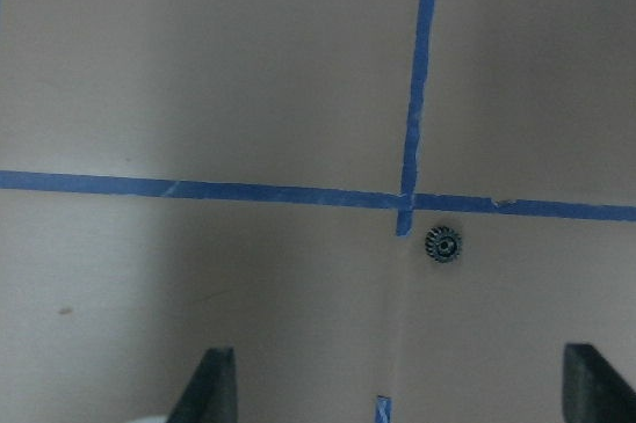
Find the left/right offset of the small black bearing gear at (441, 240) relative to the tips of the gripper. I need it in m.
0.041 m right.

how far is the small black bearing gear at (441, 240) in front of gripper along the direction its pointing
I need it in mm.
Approx. 175 mm.

